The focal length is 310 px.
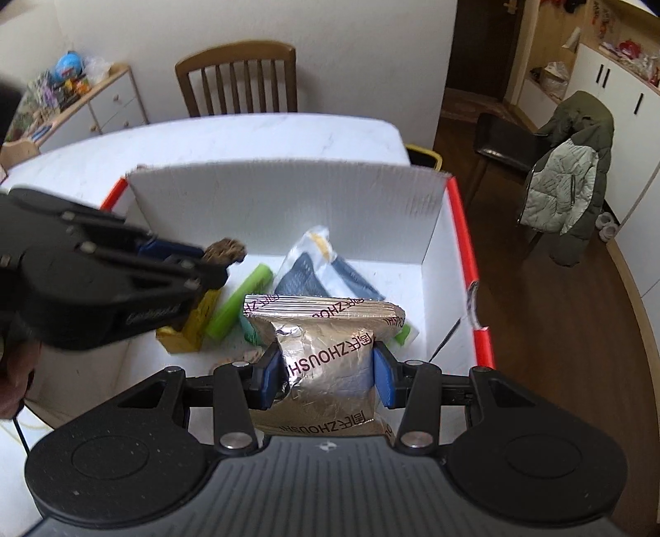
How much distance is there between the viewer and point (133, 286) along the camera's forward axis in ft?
0.350

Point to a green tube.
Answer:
(238,302)

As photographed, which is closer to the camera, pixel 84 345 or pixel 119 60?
pixel 84 345

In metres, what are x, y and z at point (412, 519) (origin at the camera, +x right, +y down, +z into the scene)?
(0.013, 0.038, 0.035)

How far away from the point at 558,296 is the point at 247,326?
1416 mm

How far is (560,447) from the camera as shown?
0.142 ft

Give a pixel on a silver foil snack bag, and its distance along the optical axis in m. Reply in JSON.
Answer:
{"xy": [326, 351], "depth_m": 0.128}

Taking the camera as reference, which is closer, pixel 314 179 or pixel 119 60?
pixel 314 179

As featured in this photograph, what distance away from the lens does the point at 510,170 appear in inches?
38.00

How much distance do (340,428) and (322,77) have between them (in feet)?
3.889

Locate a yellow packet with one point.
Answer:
[194,326]

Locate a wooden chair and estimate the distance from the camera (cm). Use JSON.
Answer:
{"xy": [237, 79], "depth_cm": 92.6}

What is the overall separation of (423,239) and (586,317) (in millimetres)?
1366

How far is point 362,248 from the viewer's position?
0.914ft

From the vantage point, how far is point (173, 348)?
23.4 centimetres

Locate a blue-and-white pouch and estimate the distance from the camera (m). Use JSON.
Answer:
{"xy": [318, 269], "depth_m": 0.213}

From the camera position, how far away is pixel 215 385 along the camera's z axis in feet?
0.261

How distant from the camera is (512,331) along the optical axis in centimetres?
104.0

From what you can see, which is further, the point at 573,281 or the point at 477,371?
the point at 573,281

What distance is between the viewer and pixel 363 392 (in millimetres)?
124

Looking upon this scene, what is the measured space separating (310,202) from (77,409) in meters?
0.256

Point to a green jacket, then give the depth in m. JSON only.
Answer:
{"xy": [569, 174], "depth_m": 0.765}

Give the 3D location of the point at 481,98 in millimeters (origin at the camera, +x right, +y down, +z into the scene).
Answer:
(1409, -1626, 2234)
